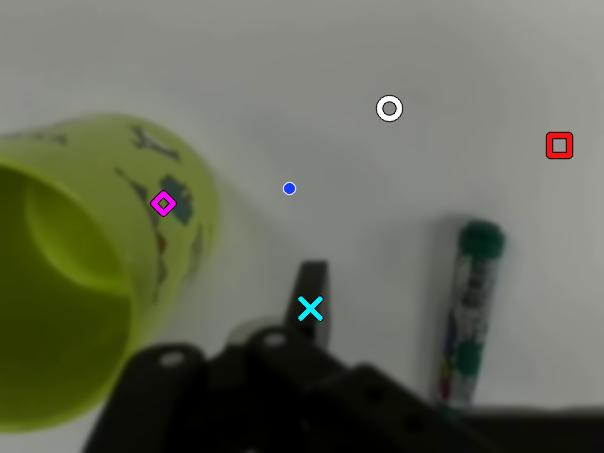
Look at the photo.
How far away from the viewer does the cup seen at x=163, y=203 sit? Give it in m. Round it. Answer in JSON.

{"result_m": 0.20}

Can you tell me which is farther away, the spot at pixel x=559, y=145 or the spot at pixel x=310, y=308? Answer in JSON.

{"result": "spot at pixel x=559, y=145"}

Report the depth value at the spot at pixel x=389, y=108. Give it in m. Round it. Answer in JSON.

{"result_m": 0.24}

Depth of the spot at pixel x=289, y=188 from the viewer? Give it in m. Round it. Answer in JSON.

{"result_m": 0.26}

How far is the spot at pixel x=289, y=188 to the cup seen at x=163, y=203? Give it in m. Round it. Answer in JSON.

{"result_m": 0.07}

